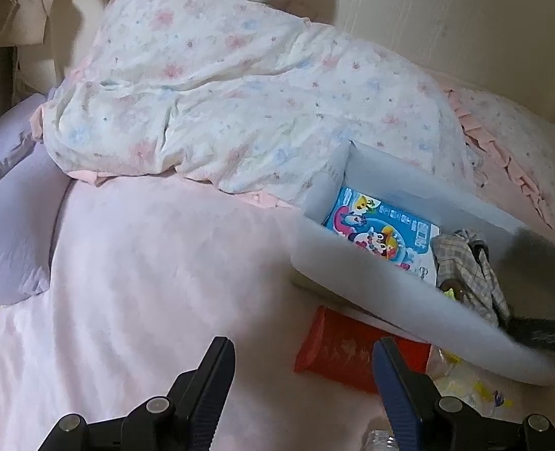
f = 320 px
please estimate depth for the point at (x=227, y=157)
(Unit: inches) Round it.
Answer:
13
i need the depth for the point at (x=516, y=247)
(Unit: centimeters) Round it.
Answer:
25
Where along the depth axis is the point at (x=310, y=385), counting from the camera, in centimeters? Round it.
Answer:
22
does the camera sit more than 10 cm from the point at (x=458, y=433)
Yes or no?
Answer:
No
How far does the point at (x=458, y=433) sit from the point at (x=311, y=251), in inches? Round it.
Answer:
7
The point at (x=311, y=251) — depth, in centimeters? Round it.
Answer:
23
